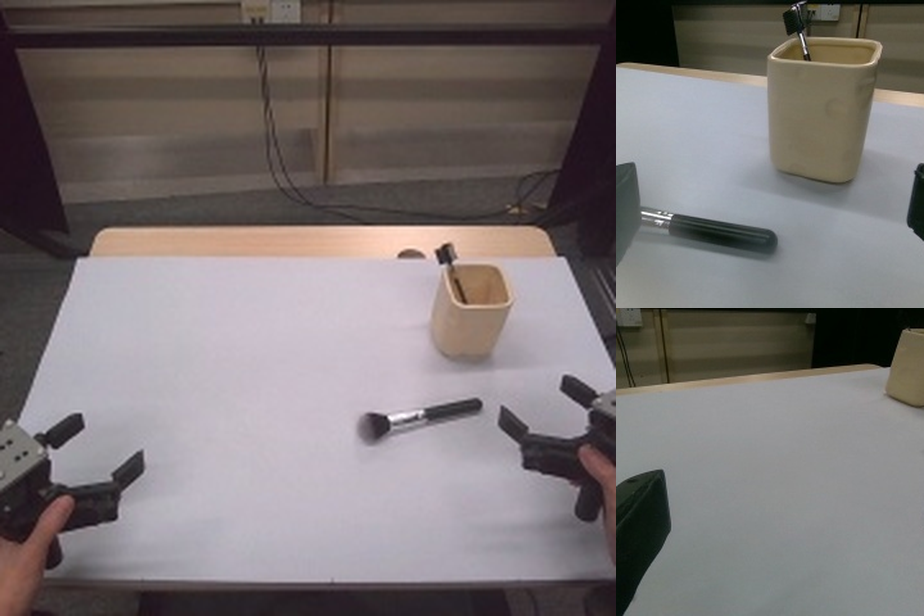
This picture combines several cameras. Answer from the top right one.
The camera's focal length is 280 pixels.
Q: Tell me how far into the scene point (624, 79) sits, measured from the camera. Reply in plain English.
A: 51.5 cm.
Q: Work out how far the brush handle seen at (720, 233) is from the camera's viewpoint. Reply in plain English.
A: The depth is 19.6 cm.
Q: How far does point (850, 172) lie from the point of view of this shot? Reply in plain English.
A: Depth: 24.3 cm.
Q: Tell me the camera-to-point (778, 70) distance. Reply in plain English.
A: I'd say 21.1 cm.
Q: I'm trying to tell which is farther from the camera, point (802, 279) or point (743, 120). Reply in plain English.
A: Point (743, 120).
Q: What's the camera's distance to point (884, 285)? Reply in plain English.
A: Its depth is about 17.8 cm.
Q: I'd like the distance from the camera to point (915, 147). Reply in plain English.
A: Looks like 30.6 cm.
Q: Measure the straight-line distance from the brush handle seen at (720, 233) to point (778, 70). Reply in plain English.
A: roughly 12.7 cm
